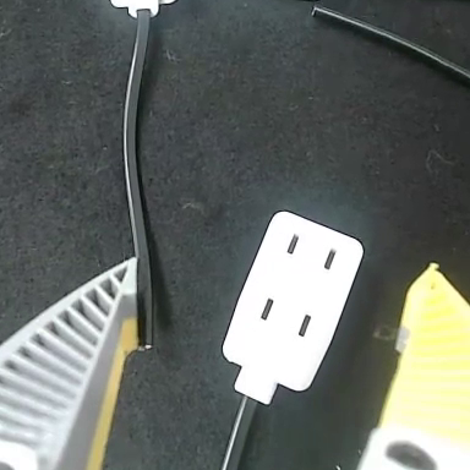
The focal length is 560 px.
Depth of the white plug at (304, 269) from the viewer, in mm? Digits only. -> 166
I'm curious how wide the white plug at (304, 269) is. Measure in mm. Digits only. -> 28
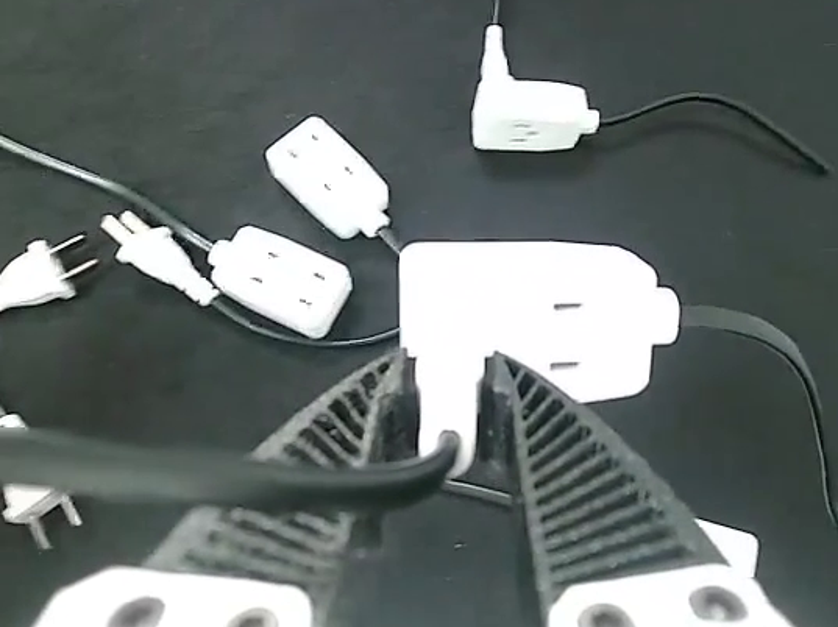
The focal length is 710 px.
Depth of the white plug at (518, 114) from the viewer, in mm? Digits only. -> 312
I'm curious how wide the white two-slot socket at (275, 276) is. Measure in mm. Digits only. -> 31
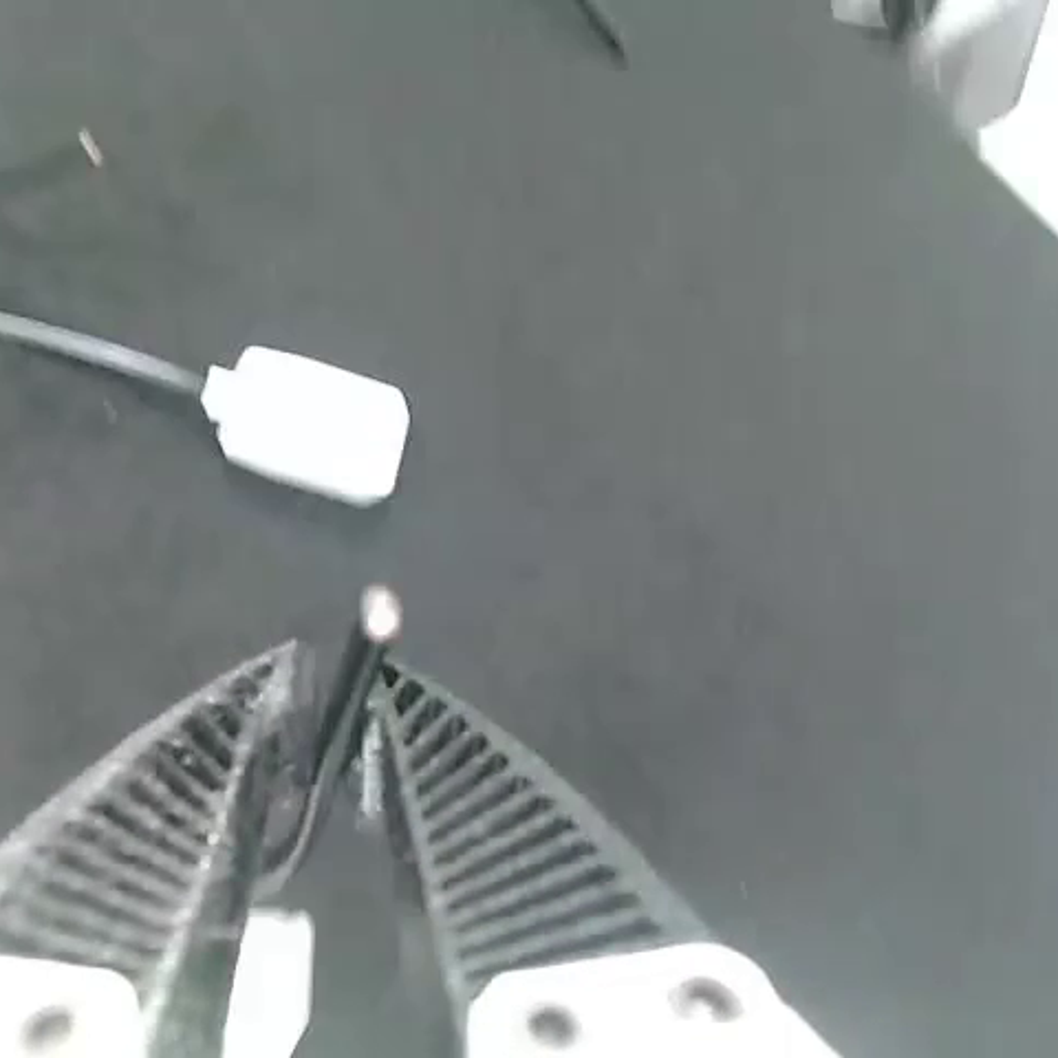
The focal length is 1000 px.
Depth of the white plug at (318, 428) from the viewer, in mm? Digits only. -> 293
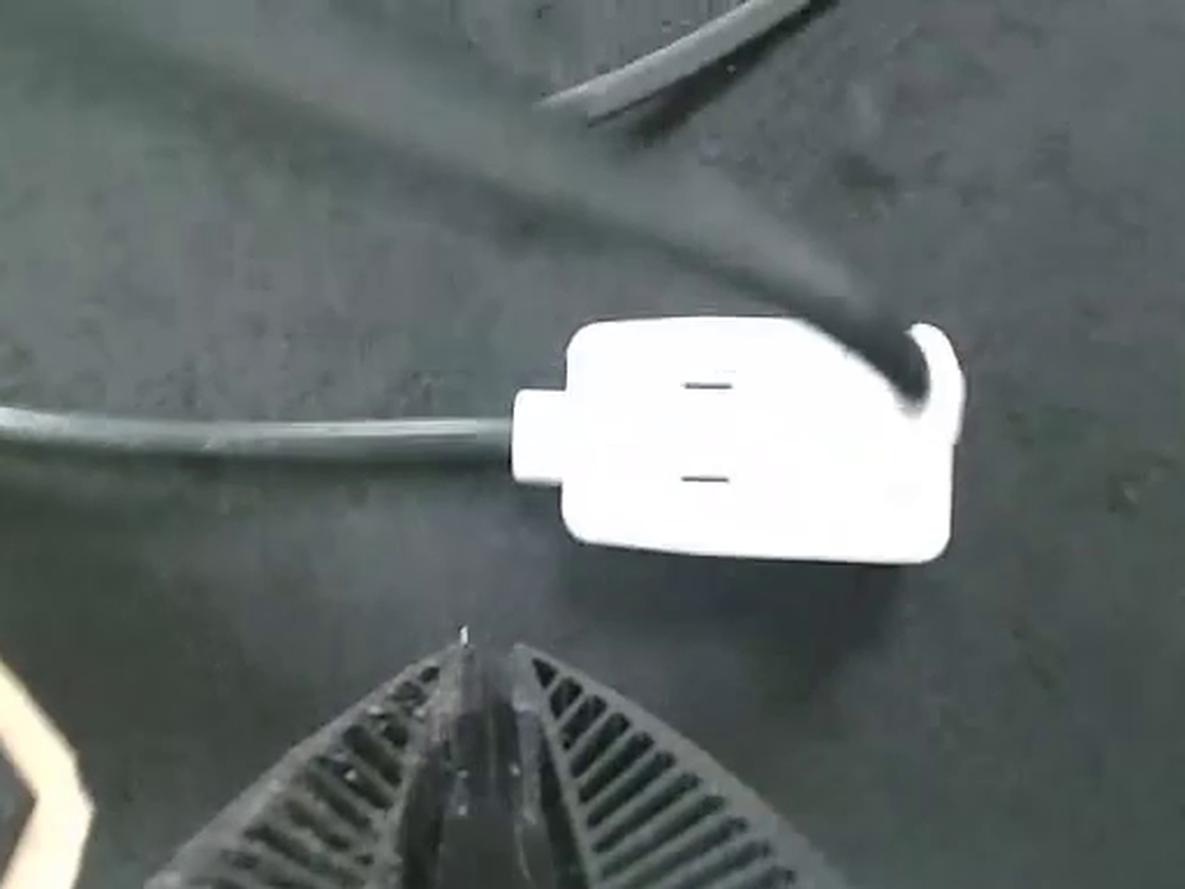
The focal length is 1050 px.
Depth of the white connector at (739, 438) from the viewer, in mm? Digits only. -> 130
